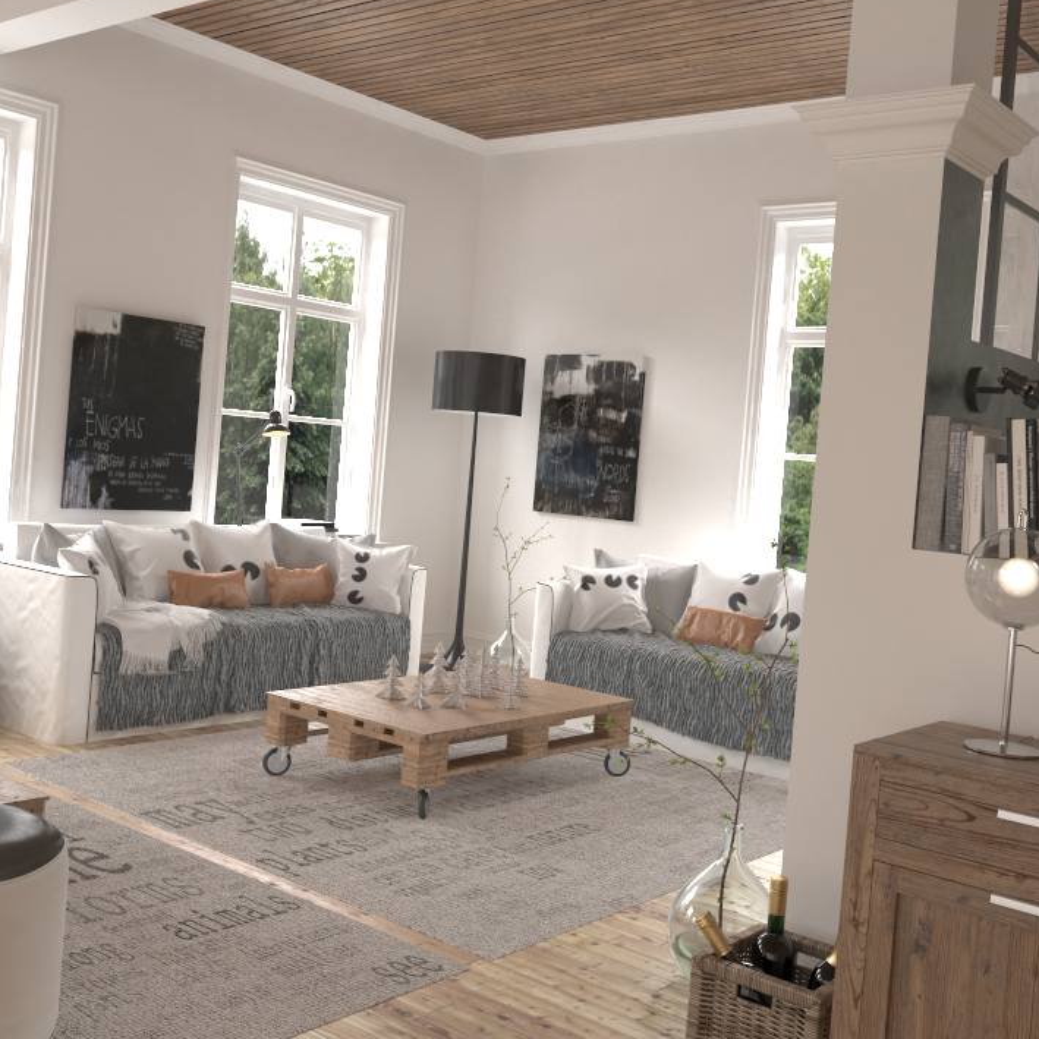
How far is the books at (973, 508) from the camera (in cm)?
264.9
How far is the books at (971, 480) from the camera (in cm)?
267.0
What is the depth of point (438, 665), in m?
4.85
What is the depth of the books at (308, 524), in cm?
705.3
